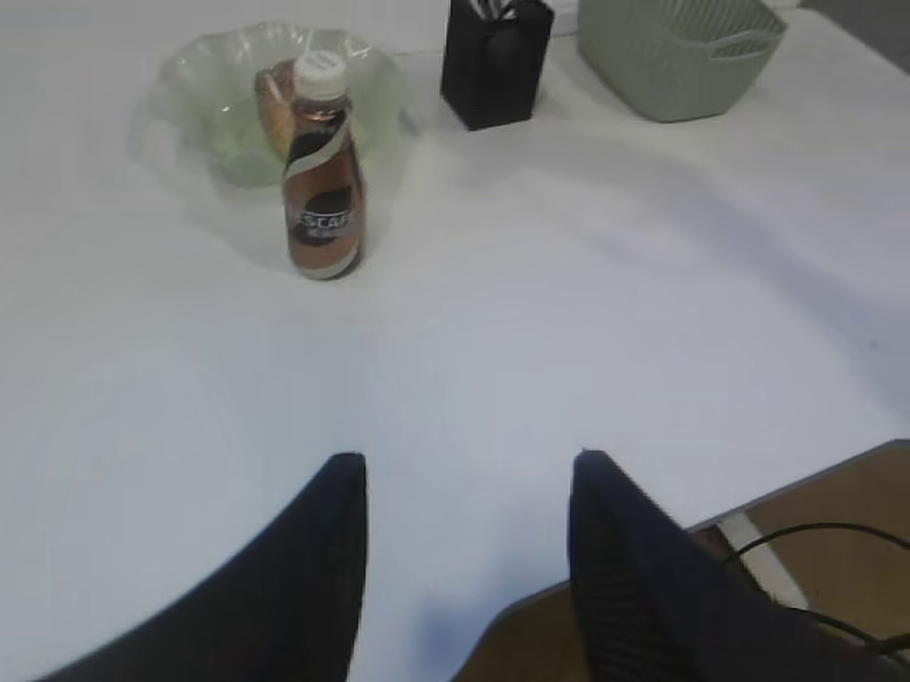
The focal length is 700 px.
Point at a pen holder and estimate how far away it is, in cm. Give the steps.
Pixel: (494, 49)
Edge pixels: (444, 57), (541, 69)
Size in pixels = √((541 − 444)² + (69 − 57)²) = 98 px
True size ≈ 9.4 cm
Depth = focal length × true size ÷ size in pixels = 700 × 9.4 ÷ 98 = 67.1 cm
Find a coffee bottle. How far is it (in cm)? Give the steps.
Pixel: (323, 181)
Edge pixels: (286, 167), (357, 162)
Size in pixels = √((357 − 286)² + (167 − 162)²) = 71 px
True size ≈ 4.7 cm
Depth = focal length × true size ÷ size in pixels = 700 × 4.7 ÷ 71 = 46.3 cm
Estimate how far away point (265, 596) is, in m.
0.076
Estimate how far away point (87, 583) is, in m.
0.372
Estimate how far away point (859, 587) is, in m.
1.054
